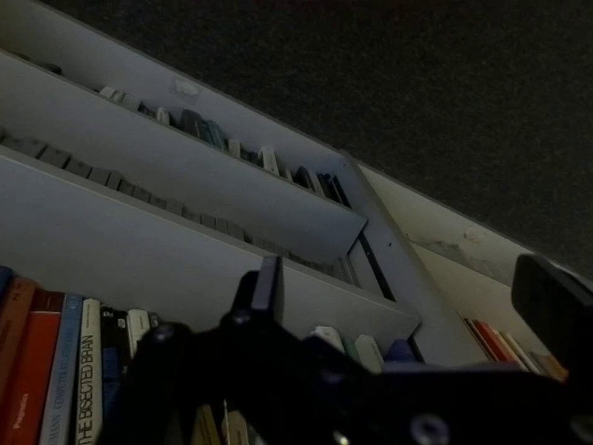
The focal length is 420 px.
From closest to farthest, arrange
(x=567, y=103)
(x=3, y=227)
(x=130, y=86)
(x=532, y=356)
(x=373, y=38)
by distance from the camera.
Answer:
(x=3, y=227) → (x=532, y=356) → (x=130, y=86) → (x=373, y=38) → (x=567, y=103)

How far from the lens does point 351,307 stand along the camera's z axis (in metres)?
0.57

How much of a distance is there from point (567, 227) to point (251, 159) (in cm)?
119.5

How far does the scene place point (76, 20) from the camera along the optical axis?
1.10m

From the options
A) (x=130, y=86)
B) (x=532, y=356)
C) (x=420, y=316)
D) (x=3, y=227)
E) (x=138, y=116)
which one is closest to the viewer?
(x=3, y=227)

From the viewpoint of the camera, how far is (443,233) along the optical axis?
1.38 m

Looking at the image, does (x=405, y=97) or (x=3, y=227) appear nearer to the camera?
(x=3, y=227)

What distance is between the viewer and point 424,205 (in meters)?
1.33

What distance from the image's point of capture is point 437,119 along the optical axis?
1.31 m

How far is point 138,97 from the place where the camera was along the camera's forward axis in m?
1.13

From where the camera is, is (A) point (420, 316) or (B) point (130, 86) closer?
(A) point (420, 316)

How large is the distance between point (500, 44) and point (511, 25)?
0.06 meters

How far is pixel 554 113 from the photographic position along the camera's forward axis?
1.33 metres

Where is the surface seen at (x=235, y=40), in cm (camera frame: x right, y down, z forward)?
(-16.9, -50.4, 117.9)

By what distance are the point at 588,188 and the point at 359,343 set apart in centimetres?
132.1

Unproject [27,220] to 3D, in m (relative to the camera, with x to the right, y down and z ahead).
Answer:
(-0.299, -0.002, 0.486)

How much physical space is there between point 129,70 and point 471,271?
3.239ft

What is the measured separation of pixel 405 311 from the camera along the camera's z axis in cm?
59.3

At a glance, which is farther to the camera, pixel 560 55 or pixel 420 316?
pixel 560 55

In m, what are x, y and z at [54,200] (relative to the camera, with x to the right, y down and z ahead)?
(-0.266, -0.024, 0.479)

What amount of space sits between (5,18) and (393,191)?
43.29 inches

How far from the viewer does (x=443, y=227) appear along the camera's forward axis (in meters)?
1.37

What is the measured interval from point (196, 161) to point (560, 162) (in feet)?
4.07
